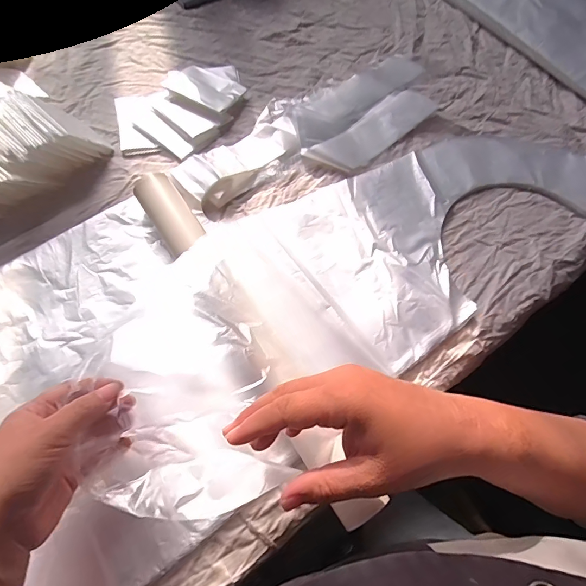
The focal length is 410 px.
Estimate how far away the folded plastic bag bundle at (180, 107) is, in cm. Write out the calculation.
Edges: (121, 152), (246, 88)
Real span ≈ 16.9 cm
Apparent span = √((246 − 121)² + (152 − 88)²) = 140 px
Depth = focal length × real span / apparent span = 410 × 16.9 / 140 = 49.5 cm
